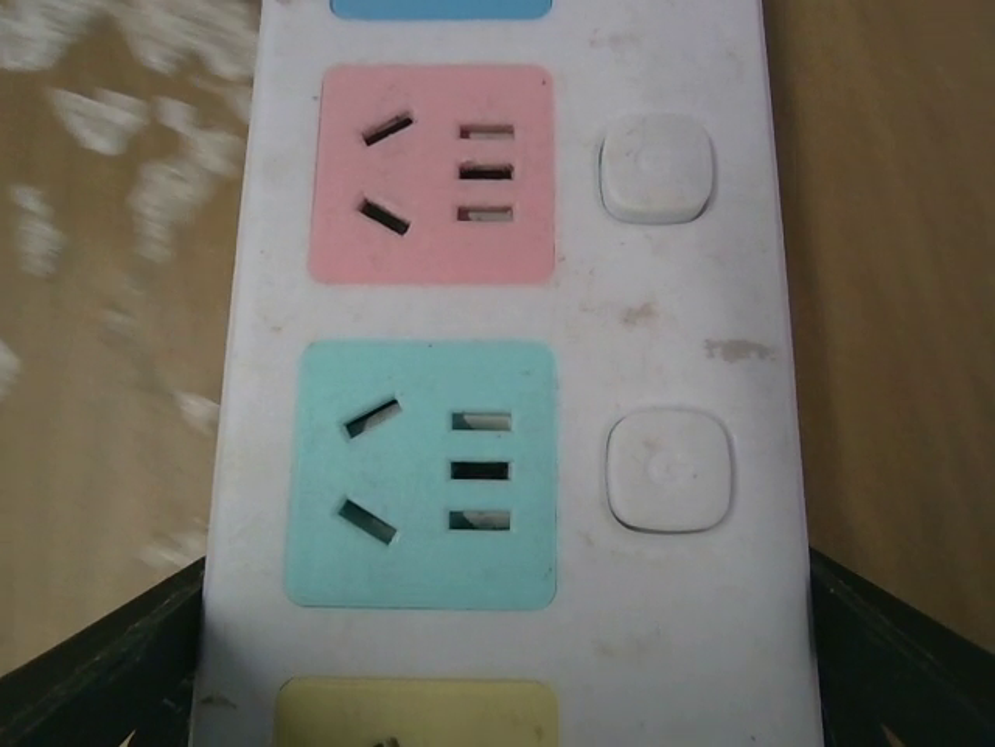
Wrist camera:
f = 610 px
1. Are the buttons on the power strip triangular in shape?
No, the buttons are square with rounded corners.
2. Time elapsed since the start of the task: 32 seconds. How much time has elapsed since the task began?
32 seconds
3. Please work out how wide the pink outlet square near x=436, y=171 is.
Something like 1.2 inches.
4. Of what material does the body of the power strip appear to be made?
White plastic
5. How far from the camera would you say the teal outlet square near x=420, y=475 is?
2.9 inches, roughly.
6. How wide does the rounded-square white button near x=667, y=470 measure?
0.6 inches wide.
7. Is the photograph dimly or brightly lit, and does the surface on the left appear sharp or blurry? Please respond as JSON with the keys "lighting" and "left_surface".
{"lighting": "dim", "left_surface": "blurry"}
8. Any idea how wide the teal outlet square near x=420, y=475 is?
I'd put it at 1.3 inches.
